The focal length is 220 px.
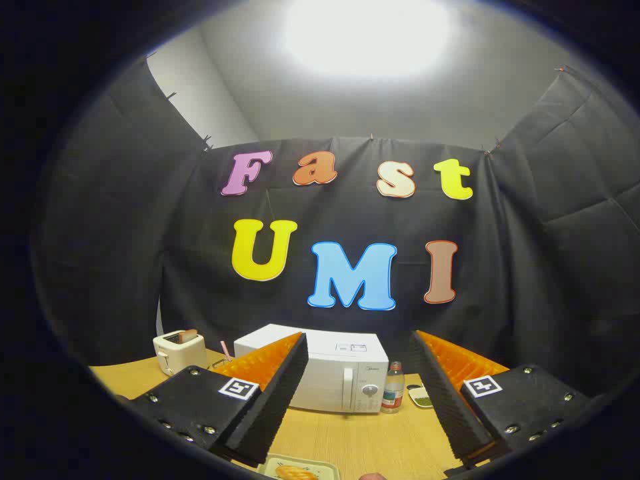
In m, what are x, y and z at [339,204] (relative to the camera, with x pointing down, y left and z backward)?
(-0.179, -0.079, -0.942)

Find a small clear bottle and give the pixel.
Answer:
(393, 387)

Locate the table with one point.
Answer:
[356, 440]

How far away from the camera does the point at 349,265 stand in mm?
847

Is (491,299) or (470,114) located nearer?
(491,299)

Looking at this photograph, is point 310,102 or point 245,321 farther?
point 310,102

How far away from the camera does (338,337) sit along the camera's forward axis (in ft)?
2.087

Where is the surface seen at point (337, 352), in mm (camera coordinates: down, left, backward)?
(327, -32, -488)

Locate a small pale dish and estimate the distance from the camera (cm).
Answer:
[421,397], 45.4 cm

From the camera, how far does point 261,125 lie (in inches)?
87.99

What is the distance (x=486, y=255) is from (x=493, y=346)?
1.510ft

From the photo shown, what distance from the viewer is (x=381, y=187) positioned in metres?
0.928

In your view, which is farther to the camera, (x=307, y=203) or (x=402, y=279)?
(x=307, y=203)

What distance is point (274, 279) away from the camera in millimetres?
893

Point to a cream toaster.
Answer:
(179, 351)

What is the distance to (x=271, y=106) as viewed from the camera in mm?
1962

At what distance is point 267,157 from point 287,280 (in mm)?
777

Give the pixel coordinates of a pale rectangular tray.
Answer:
[326,471]

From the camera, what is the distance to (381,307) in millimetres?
774

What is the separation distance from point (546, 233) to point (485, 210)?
1.113ft

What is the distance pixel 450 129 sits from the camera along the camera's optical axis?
1.678m

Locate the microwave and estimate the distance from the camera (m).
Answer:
[336,373], 0.419 m

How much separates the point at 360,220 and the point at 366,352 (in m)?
0.598
